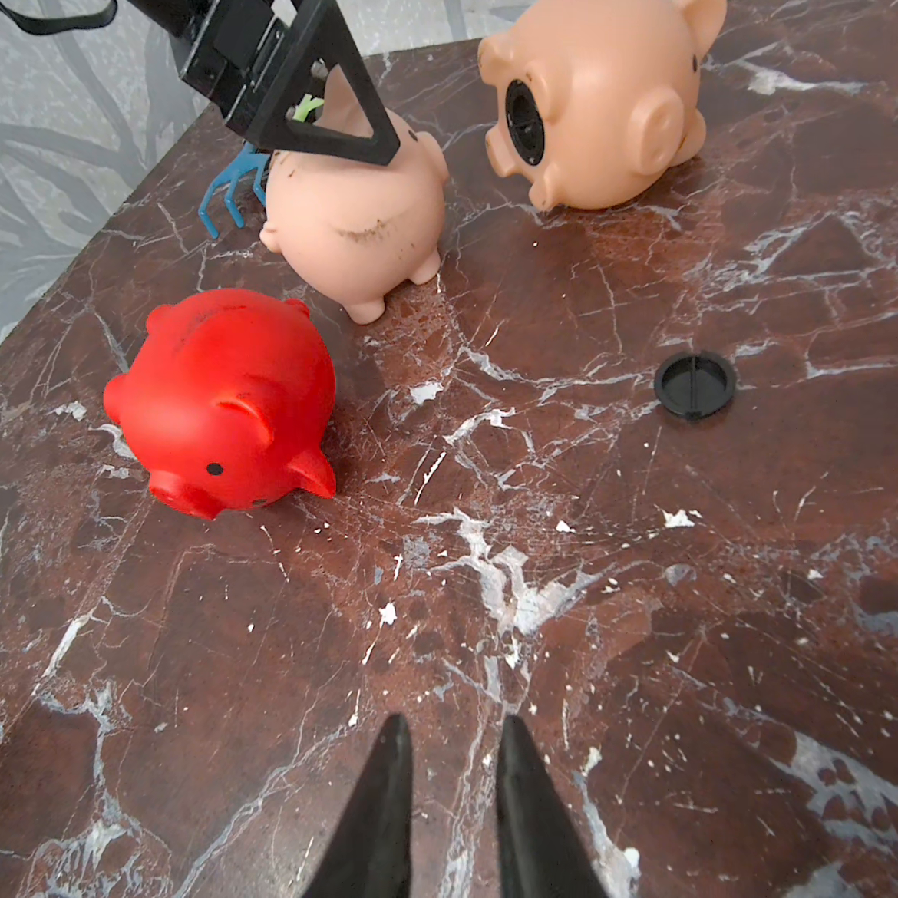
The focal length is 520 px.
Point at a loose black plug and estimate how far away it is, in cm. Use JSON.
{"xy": [694, 384], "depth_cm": 25.1}
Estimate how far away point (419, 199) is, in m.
0.317
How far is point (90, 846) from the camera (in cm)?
25.6
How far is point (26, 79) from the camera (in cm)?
58.8
